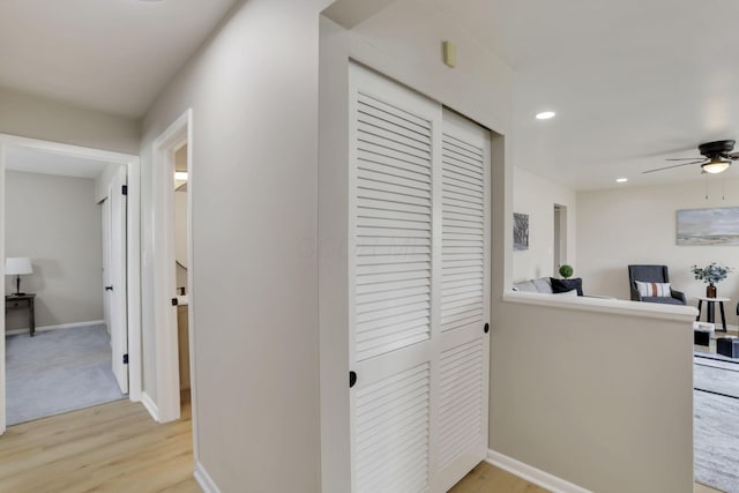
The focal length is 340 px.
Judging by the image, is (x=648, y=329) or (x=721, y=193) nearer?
(x=648, y=329)

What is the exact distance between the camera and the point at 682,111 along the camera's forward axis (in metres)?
2.78

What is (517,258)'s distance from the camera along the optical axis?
4953mm

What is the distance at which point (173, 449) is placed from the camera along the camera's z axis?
2217mm

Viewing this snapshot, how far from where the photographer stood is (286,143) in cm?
120

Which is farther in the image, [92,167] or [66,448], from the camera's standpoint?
[92,167]

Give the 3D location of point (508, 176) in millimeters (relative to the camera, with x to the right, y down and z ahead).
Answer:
(870, -440, 2127)

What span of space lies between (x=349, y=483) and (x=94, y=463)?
6.35 ft

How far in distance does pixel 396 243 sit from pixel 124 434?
8.10ft

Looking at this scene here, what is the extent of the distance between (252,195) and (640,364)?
6.30ft

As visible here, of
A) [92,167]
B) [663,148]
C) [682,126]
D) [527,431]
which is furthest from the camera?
[92,167]

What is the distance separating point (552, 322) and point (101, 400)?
358 cm

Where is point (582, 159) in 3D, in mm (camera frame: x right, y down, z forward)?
(2811, -1143, 4488)

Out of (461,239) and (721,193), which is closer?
(461,239)

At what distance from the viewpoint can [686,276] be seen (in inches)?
234

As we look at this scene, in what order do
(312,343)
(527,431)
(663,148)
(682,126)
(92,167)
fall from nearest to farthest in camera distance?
(312,343), (527,431), (682,126), (663,148), (92,167)

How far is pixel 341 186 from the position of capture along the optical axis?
1.13 meters

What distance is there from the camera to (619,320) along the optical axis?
165 cm

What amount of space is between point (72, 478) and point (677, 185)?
28.4ft

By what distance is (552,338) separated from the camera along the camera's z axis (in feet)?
6.10

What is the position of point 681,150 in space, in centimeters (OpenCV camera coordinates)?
(367, -113, 400)

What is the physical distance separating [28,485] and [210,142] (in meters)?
2.17

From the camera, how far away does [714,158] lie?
3656 mm
